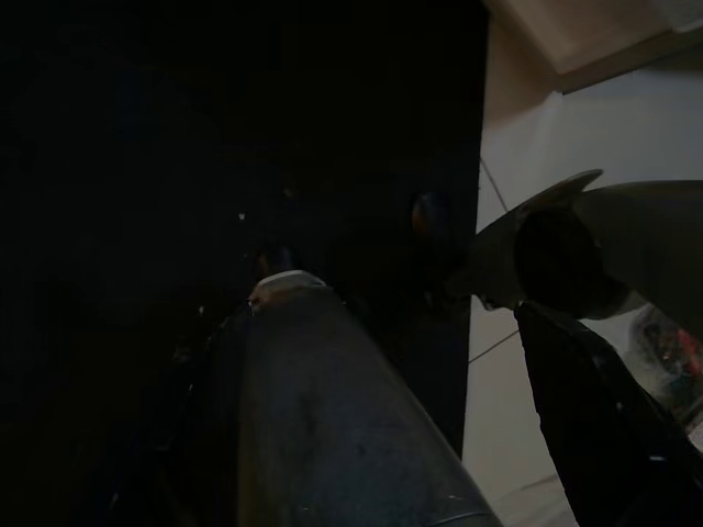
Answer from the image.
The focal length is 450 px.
sensor-to-spot at (316, 227) distance	61.8 cm
camera-nearest of the spot at (443, 251) and the spot at (538, 198)	The spot at (538, 198)
depth at the spot at (454, 233)	66.6 cm
